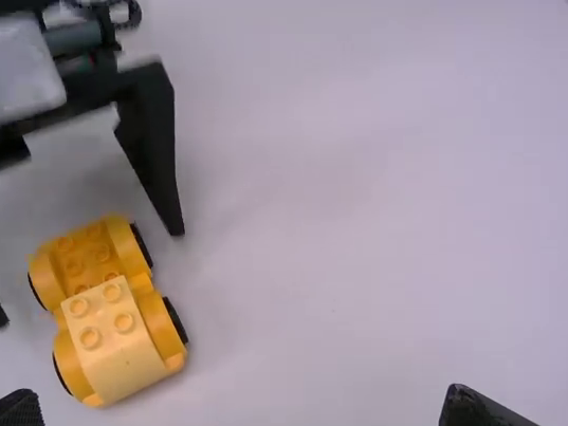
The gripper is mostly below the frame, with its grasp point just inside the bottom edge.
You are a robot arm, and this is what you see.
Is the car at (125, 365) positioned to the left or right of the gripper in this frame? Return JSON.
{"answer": "left"}

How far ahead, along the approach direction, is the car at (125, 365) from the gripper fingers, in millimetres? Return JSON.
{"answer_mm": 77}

